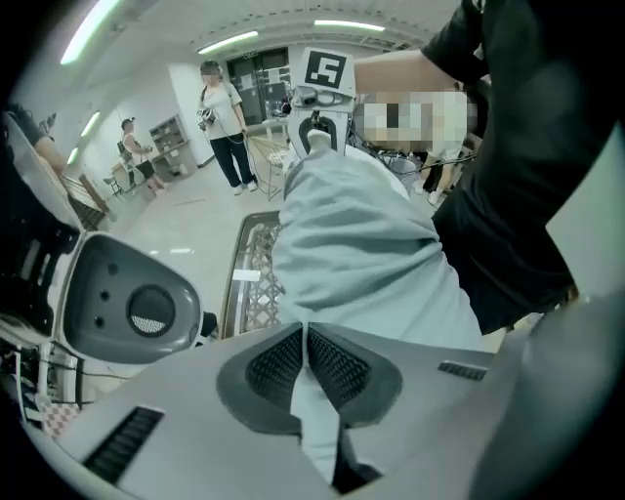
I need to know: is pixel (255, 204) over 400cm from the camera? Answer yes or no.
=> no
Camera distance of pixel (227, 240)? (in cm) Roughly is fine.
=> 137cm
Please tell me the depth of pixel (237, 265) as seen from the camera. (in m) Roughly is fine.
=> 0.42m
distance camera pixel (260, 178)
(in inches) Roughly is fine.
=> 80in
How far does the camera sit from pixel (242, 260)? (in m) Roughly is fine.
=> 0.43m
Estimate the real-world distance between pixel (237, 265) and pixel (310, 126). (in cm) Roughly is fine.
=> 40cm
